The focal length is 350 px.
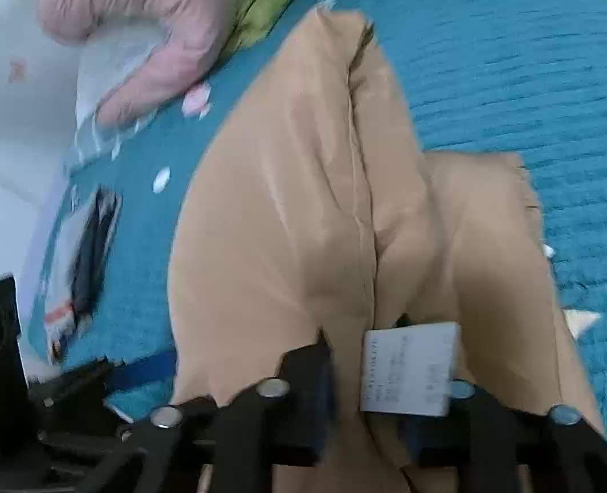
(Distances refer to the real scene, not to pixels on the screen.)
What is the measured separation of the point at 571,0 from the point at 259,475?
0.470 meters

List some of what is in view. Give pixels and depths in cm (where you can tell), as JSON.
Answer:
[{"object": "tan garment", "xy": [291, 230]}, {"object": "flat packet", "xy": [82, 262], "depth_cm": 51.1}]

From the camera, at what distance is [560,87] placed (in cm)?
21.8

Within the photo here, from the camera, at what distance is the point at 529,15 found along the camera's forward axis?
0.851 feet

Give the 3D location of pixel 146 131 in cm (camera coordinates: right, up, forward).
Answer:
(-36.0, 25.1, 70.5)

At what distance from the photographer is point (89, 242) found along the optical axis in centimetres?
52.9

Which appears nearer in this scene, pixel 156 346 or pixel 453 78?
pixel 453 78

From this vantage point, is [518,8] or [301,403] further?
[518,8]

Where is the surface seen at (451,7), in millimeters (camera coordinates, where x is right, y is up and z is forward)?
(169, 295, 329)

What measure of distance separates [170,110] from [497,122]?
0.638m

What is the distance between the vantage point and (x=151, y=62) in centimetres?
58.3

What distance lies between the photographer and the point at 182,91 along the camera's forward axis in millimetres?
630

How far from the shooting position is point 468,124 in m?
0.263

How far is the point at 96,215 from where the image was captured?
0.555m

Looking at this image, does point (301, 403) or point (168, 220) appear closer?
point (301, 403)

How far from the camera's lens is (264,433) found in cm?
6.8

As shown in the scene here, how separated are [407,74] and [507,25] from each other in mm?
130

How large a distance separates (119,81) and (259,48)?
33.2 cm
